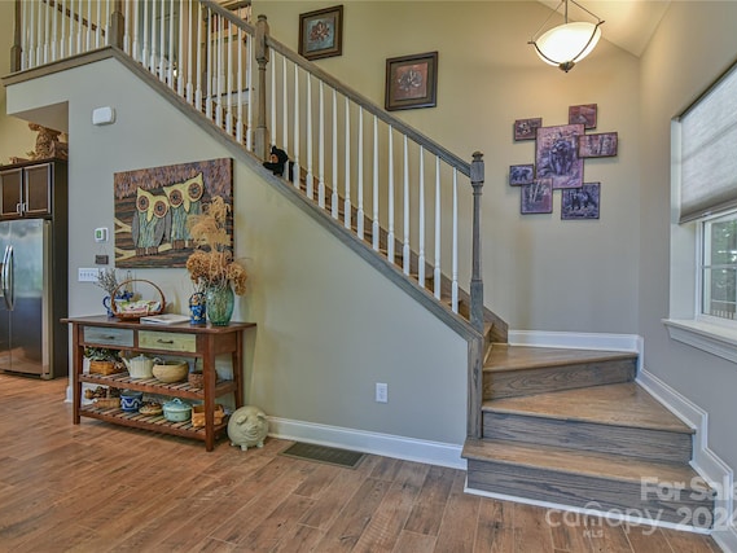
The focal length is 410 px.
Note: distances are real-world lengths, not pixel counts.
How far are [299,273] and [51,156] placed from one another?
141 inches

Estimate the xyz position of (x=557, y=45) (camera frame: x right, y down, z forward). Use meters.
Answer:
(1.28, -1.56, 2.78)

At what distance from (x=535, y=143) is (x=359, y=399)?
2.49 meters

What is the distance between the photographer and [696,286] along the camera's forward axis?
94.2 inches

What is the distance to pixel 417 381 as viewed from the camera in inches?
99.1

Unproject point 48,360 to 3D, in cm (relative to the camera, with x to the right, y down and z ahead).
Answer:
(-346, 91, 431)

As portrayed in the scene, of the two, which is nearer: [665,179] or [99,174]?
[665,179]

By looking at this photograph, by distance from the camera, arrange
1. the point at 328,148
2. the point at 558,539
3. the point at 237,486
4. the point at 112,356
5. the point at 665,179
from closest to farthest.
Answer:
the point at 558,539 < the point at 237,486 < the point at 665,179 < the point at 112,356 < the point at 328,148

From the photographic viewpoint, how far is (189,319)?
2.97 metres

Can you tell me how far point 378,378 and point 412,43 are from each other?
2998mm

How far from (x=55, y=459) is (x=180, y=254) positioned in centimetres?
153

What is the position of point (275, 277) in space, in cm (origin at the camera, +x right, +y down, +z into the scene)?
(-67, 1, 287)

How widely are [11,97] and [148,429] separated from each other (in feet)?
11.5

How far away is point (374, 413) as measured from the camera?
262 centimetres

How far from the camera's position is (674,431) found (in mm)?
2106

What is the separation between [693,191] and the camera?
2.30m

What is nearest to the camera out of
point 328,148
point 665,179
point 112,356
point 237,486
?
point 237,486

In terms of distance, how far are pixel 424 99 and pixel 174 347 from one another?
2.91 m

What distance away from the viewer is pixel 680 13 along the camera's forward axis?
236 cm

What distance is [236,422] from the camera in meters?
2.64

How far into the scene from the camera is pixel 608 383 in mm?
2910

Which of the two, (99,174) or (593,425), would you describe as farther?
(99,174)

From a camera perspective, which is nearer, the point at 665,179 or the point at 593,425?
the point at 593,425
